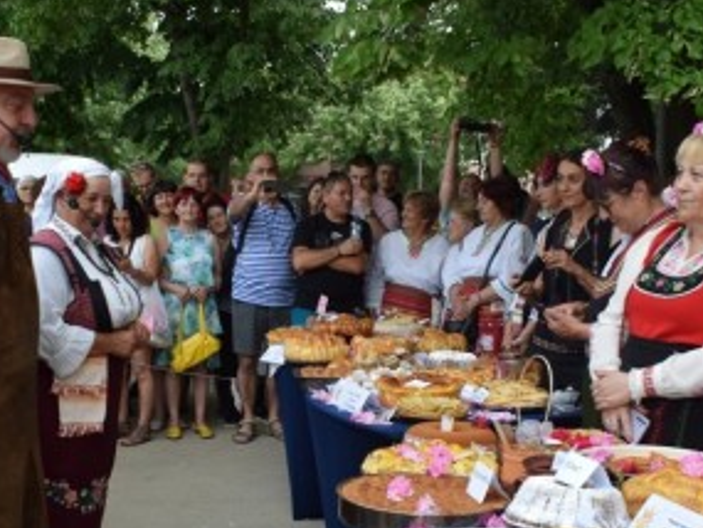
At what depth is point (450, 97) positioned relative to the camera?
34.5ft

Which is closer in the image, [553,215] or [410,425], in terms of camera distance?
[410,425]

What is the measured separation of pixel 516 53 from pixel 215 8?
24.7 feet

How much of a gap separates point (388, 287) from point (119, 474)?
2175mm

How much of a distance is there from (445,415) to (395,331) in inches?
100

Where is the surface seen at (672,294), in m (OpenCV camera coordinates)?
(1.01, 0.10, 3.69)

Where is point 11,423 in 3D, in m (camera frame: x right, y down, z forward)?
(-1.00, 0.47, 3.32)

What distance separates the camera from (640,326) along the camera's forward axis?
3831 millimetres

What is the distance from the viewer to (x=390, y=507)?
300 centimetres

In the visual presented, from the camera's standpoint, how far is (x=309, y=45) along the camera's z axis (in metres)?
12.7

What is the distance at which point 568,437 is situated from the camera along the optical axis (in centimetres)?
363

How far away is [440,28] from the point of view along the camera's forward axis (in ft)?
19.3

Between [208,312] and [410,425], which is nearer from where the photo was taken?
[410,425]

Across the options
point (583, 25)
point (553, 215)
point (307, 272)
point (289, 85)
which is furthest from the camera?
point (289, 85)

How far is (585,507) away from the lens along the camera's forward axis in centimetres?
270

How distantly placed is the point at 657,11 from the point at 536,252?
68.4 inches

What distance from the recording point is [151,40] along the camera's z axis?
1463 centimetres

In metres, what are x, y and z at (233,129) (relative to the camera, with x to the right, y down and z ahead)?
(-1.31, -1.47, 12.73)

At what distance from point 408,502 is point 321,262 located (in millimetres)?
4801

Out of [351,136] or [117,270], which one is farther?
[351,136]

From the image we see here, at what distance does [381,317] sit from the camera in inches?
296

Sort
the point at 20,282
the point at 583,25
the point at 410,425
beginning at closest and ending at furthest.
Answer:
the point at 20,282, the point at 410,425, the point at 583,25

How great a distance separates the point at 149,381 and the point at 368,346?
2.97 meters
